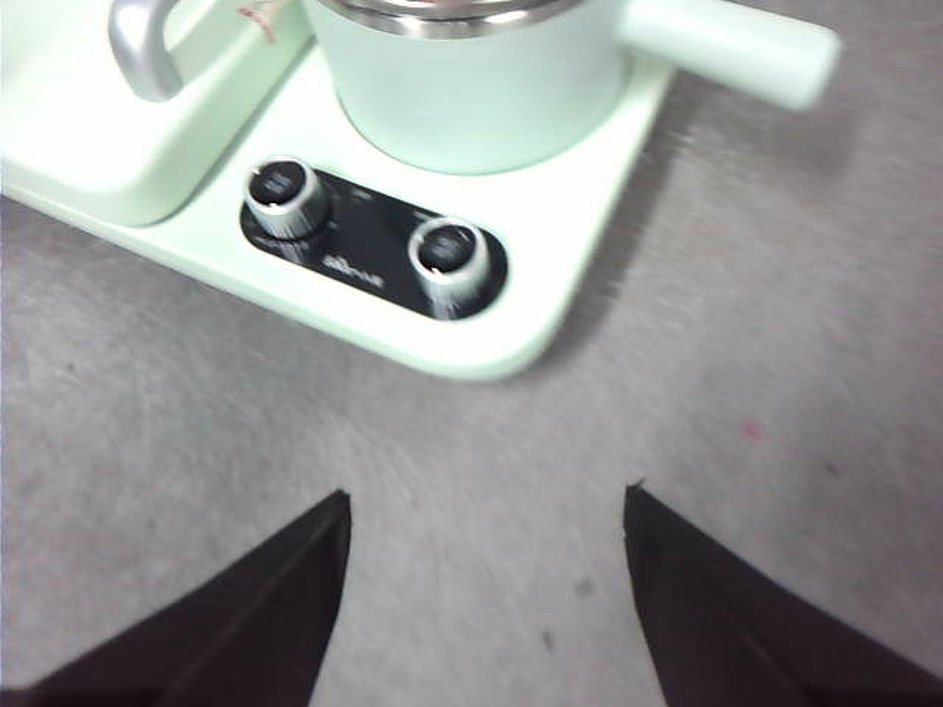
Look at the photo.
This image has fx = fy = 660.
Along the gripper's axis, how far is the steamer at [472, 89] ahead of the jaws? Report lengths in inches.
Still 7.3 inches.
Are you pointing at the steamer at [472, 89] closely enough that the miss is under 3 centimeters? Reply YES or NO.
NO.
